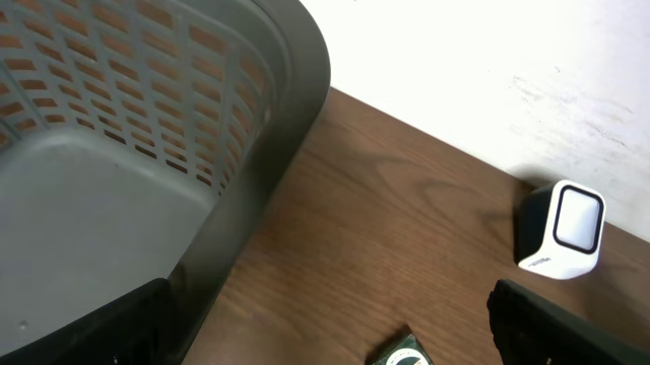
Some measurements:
The camera sees the grey basket seen at x=164, y=92 at a depth of 0.253m.
In the real world, the longest dimension of the white barcode scanner seen at x=563, y=208 is about 0.140m.
